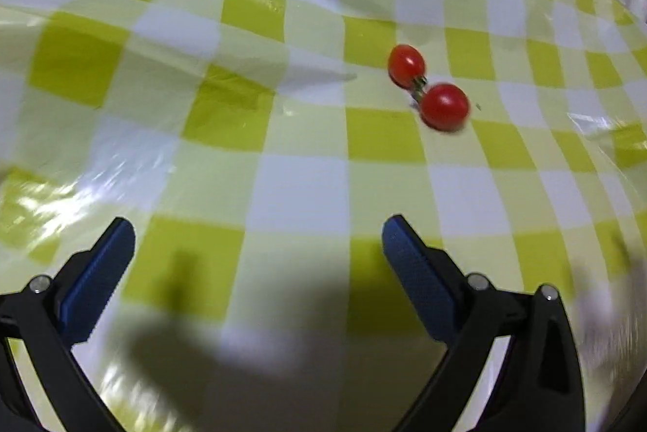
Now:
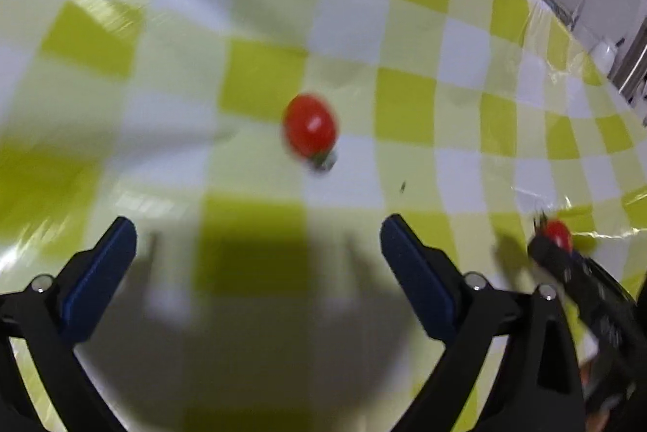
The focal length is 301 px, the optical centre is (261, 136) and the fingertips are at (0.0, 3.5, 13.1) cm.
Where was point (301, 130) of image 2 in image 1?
[401, 64]
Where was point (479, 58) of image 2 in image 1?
[517, 13]
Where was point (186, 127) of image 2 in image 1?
[327, 70]
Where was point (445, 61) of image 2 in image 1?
[492, 18]
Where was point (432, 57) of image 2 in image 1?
[482, 16]
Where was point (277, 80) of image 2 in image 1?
[379, 42]
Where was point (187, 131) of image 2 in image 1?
[327, 70]
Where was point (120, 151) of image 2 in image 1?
[285, 82]
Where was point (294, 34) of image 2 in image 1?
[385, 11]
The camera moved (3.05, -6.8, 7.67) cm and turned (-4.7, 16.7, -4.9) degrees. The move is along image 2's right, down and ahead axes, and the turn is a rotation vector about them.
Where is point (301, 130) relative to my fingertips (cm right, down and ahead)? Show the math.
Match in image 1: (401, 64)
Lens distortion: too large to triangulate
Depth by eye: about 17.4 cm
Right of the camera = (x - centre x) * depth / focal length = (301 - 261) * 17.4 / 301 = 2.3 cm
Down from the camera = (y - centre y) * depth / focal length = (130 - 136) * 17.4 / 301 = -0.3 cm
Offset = (right, down, depth) - fingertips = (2.3, -0.3, 17.4) - (0.0, 3.5, 13.1) = (2.3, -3.8, 4.3) cm
Between the fingers? no
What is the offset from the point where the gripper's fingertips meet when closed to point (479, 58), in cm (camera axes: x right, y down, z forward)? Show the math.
Match in image 1: (517, 13)
Lens distortion: too large to triangulate
Depth by eye: about 20.8 cm
Right of the camera: about 19.2 cm
Down from the camera: about -6.9 cm
Offset = (right, down, depth) - fingertips = (19.2, -6.9, 20.8) - (0.0, 3.5, 13.1) = (19.2, -10.4, 7.7) cm
Between the fingers? no
